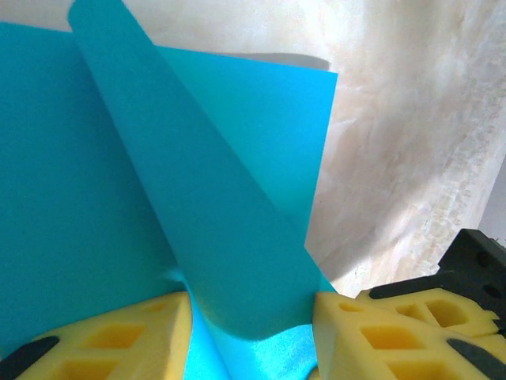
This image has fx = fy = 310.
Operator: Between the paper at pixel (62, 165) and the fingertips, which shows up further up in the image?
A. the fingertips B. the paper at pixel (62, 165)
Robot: B.
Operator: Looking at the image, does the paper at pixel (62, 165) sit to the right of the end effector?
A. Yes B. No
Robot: B.
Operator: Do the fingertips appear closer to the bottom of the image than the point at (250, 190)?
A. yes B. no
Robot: A.
